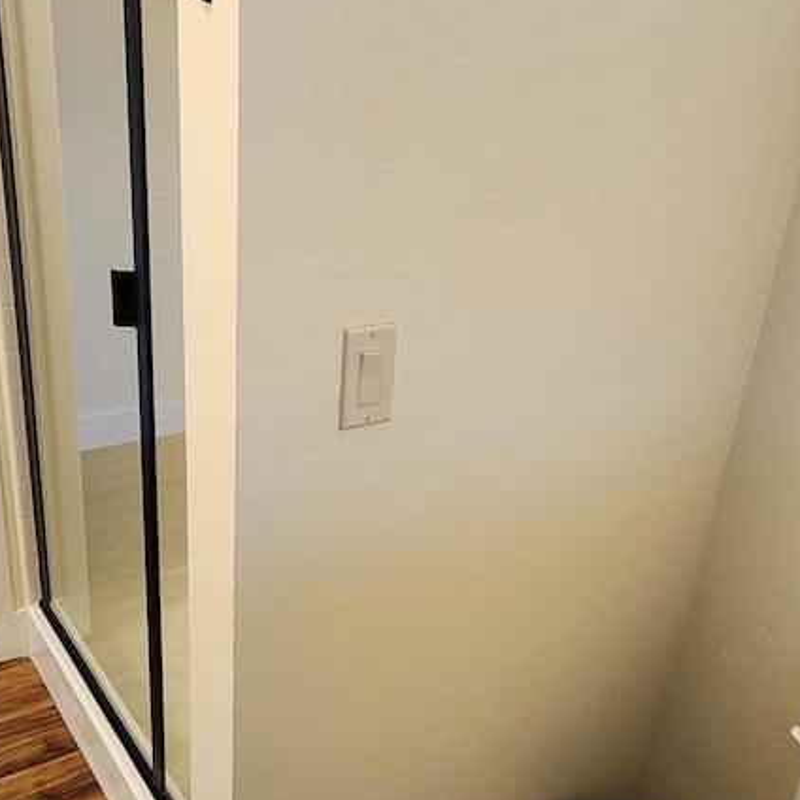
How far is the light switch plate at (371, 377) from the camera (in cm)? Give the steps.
Endpoints: (370, 325), (365, 427)
Physical span ≈ 11.0 cm
Apparent span = √((370 - 365)² + (427 - 325)²) = 102 px
Focal length ≈ 860 px
Depth = focal length × physical span / apparent span = 860 × 11.0 / 102 = 92.7 cm
